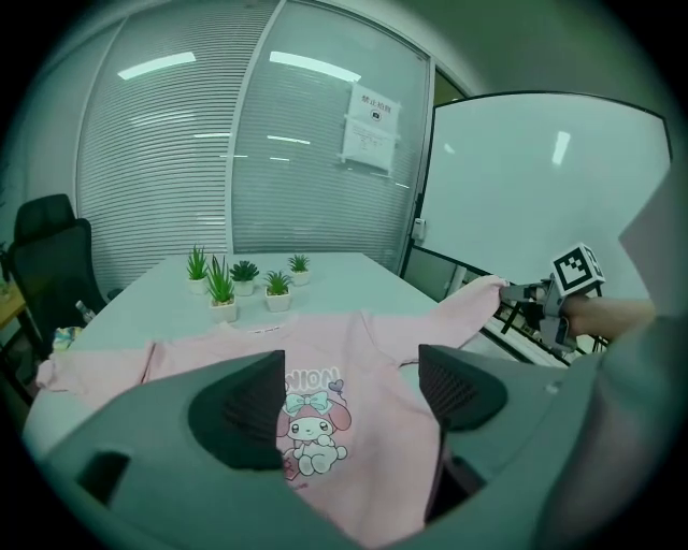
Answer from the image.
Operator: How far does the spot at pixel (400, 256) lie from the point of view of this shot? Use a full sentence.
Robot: The range from the camera to the spot at pixel (400, 256) is 1.15m.
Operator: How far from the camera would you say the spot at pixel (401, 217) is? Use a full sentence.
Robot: The estimated depth of the spot at pixel (401, 217) from the camera is 1.05m.
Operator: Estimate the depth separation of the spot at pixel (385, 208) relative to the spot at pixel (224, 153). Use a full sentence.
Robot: How much farther the spot at pixel (385, 208) is than the spot at pixel (224, 153) from the camera: 0.45m.
